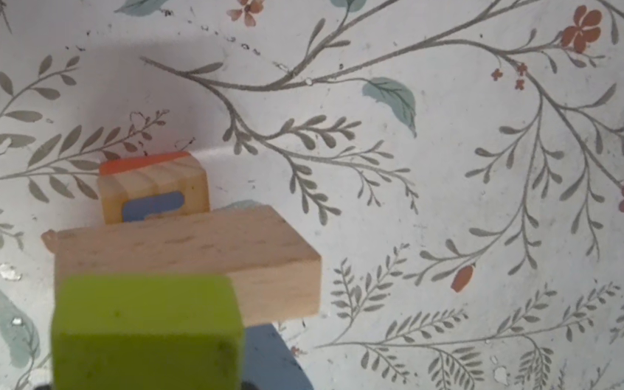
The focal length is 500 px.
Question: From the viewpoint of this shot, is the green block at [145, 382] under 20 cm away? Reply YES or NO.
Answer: YES.

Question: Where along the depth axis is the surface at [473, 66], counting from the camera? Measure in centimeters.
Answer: 19.6 cm, roughly.

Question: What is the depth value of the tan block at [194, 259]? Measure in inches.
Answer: Close to 4.4 in.

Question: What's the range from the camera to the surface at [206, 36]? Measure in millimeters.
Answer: Somewhere near 148 mm.

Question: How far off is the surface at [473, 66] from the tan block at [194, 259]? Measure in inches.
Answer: I get 5.1 in.

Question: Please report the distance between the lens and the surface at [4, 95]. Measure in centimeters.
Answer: Estimated at 12.5 cm.

